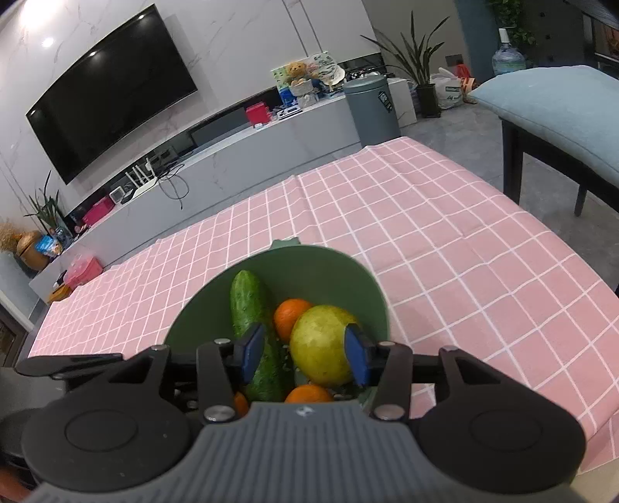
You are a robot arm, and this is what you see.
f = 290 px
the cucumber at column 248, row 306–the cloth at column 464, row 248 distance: 24.1 cm
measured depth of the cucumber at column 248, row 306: 25.3 cm
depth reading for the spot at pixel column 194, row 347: 25.2 cm
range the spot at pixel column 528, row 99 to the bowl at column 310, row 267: 46.8 cm
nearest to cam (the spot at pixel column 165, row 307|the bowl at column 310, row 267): The bowl at column 310, row 267
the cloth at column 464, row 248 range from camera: 29.6 cm
